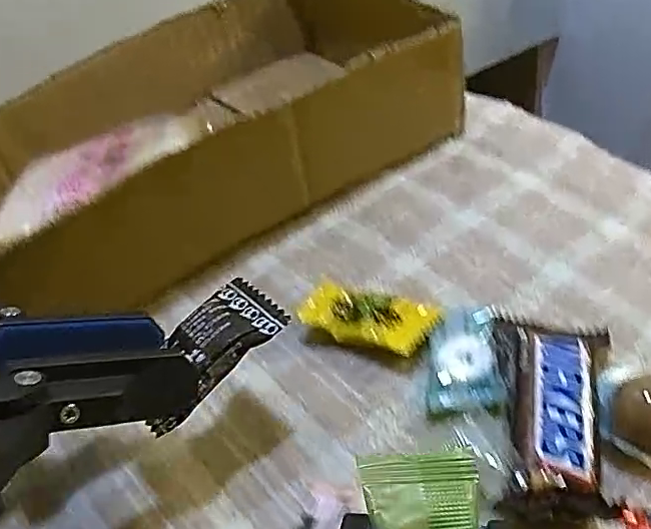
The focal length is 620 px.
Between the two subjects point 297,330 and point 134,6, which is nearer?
point 297,330

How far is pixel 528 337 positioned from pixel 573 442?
4.7cm

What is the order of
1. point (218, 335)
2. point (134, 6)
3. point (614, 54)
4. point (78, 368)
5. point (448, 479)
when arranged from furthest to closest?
point (614, 54)
point (134, 6)
point (218, 335)
point (78, 368)
point (448, 479)

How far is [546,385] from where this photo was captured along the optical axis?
0.17m

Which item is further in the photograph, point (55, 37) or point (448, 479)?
point (55, 37)

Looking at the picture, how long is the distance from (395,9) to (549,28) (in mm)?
461

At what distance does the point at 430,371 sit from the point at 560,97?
67.9 cm

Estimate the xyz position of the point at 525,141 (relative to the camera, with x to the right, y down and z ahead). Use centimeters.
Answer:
(9.9, -6.5, 30.2)

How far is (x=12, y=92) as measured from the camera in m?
0.37

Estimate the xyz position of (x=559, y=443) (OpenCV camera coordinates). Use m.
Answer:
(0.065, 0.049, 0.157)

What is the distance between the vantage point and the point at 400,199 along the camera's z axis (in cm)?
28.2

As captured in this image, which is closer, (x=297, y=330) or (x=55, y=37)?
(x=297, y=330)

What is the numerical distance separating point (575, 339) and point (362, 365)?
7.5cm

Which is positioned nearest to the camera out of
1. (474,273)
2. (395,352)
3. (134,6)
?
(395,352)

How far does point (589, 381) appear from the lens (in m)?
0.17

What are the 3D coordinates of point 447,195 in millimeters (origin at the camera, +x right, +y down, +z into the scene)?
(54, -32, 278)

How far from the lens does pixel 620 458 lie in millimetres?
169

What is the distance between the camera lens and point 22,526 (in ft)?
0.62

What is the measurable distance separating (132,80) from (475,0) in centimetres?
39.1

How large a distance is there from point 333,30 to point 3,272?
268 millimetres

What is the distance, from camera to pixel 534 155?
0.958 feet

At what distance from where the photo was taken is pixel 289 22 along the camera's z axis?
1.327 feet

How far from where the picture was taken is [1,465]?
10.7 cm
